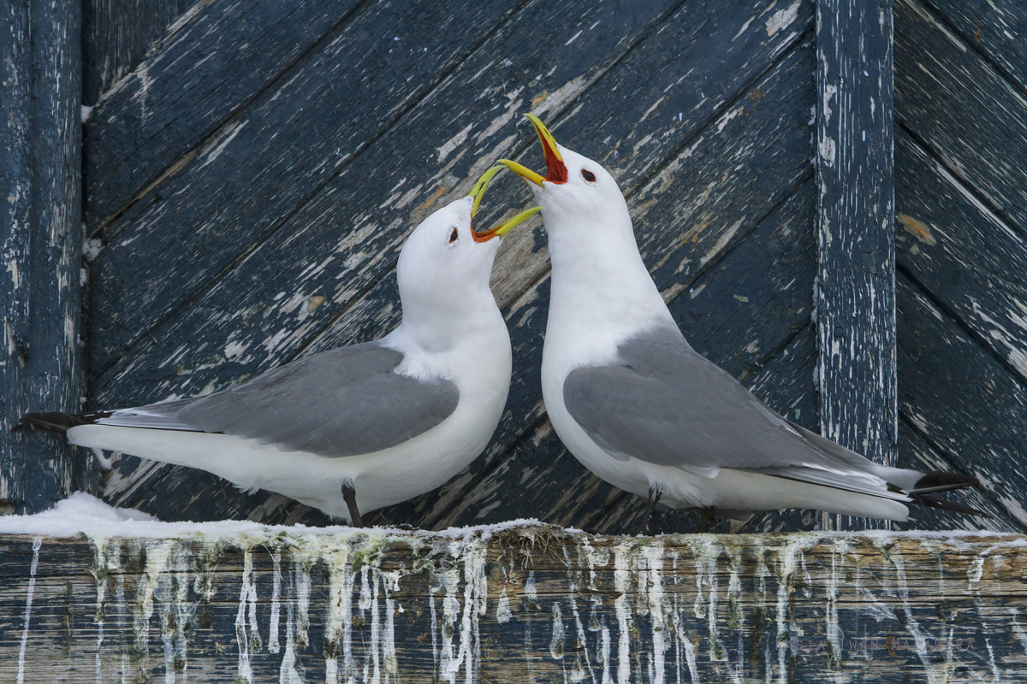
what is distance of the gull with open beak at (351, 392) to the camera
Use m. Tell me briefly. Roughly 0.853 m from the viewpoint.
Roughly how far is the point at (864, 251) from the gull with open beak at (351, 392) in the actual scene? Use m. Tell me briefly. Straight line: 0.416 m.
does the point at (594, 311) sit further than 0.4 m away from the lens yes
Next, the distance between the point at (573, 247) and the point at (608, 363). Use m. Tell me briefly. 0.096 m or so.
Range to the point at (608, 363)? Use m. Tell me briefly. Somewhere near 0.860 m.
What's the camera's distance to the point at (573, 247)? Use m. Tell me briefly. Close to 0.902 m.
quick q: the point at (864, 251) under 0.5 m from the cam? no
